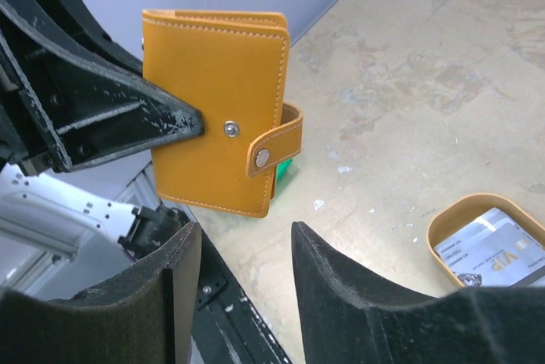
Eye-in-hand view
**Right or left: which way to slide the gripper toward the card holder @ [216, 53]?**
left

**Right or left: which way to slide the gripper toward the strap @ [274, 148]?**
right

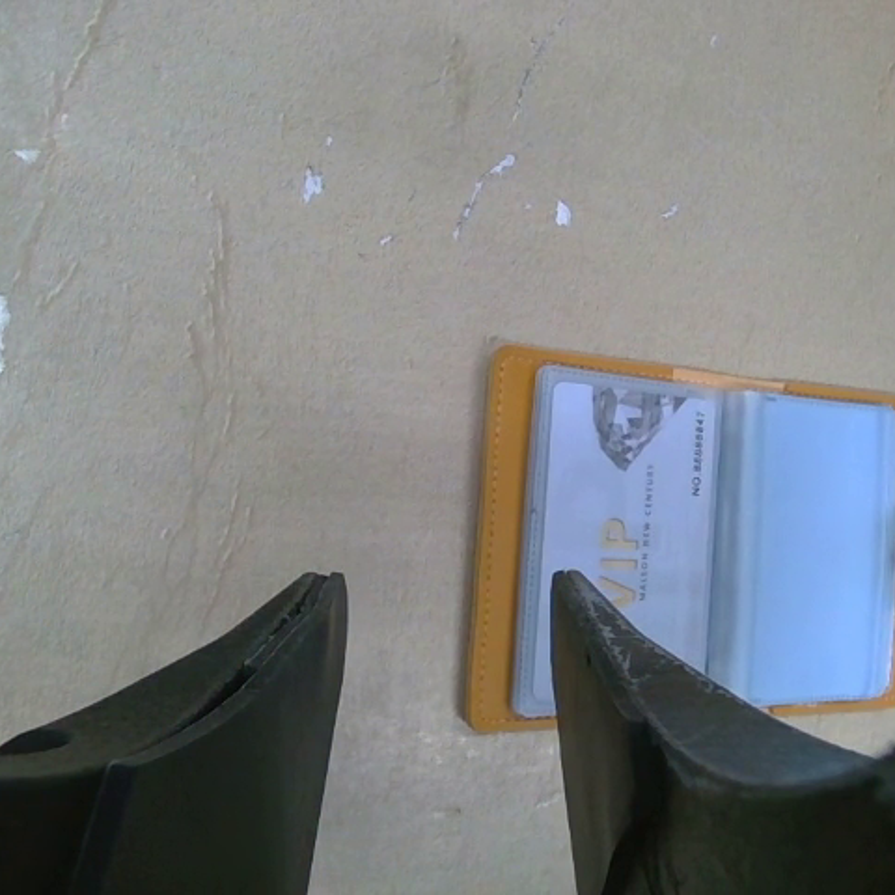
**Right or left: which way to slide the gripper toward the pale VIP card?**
right

